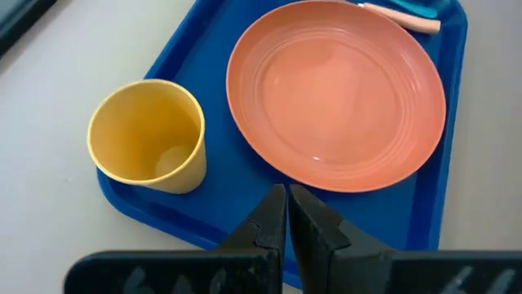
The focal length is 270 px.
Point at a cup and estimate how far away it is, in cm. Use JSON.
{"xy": [145, 141], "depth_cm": 26.3}
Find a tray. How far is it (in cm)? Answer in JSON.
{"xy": [395, 212], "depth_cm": 29.8}
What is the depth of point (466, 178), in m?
0.325
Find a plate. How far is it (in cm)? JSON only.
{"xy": [336, 91], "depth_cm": 32.8}
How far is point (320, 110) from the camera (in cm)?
31.8
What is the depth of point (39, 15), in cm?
35.8
